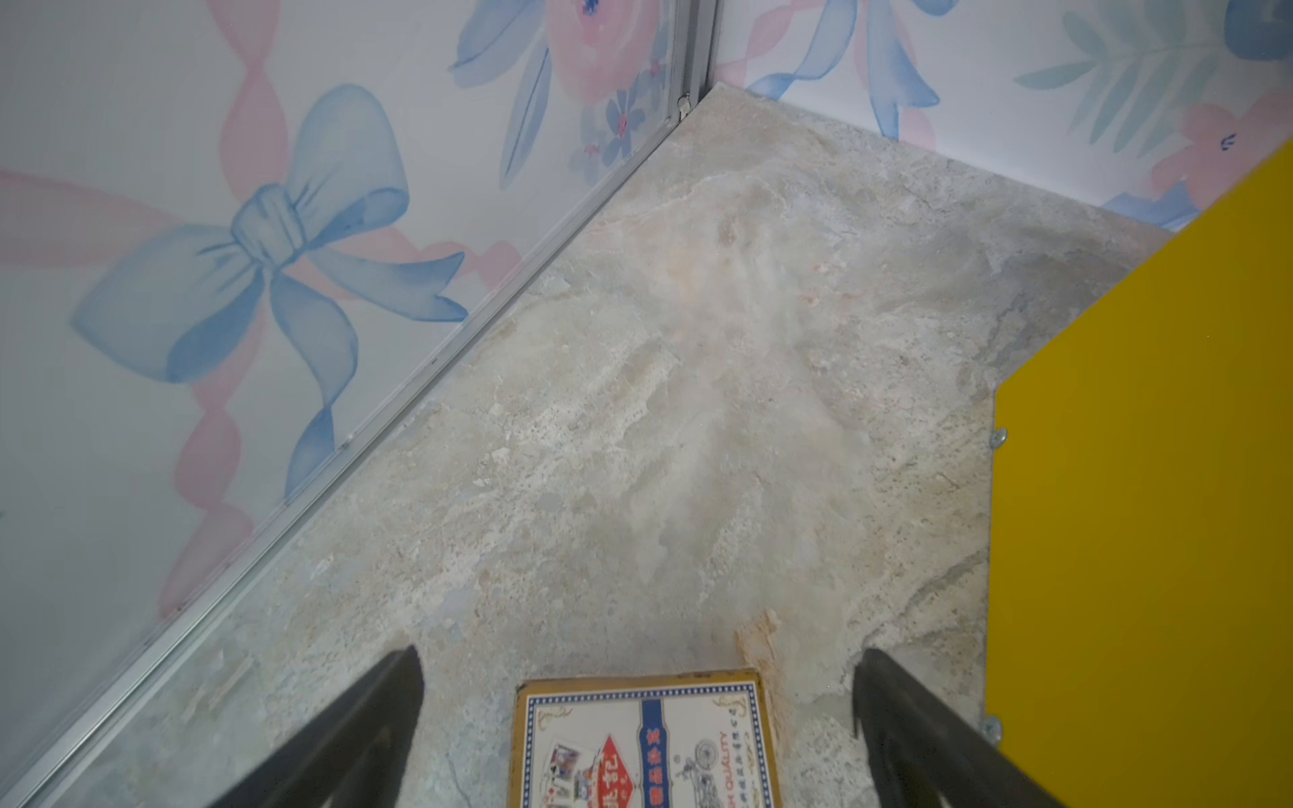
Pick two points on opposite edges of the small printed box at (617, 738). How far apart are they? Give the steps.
Real span ≈ 8.7 cm
Edge pixels: (513, 738), (771, 738)
Apparent span = 771 - 513 = 258 px
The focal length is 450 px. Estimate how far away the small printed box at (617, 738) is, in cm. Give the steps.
Depth = focal length · real span / apparent span = 450 · 8.7 / 258 = 15.2 cm
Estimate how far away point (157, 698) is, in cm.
17.3
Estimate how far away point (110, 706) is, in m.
0.178
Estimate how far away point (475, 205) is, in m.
0.288
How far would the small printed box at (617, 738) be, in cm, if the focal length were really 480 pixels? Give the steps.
Depth = focal length · real span / apparent span = 480 · 8.7 / 258 = 16.2 cm
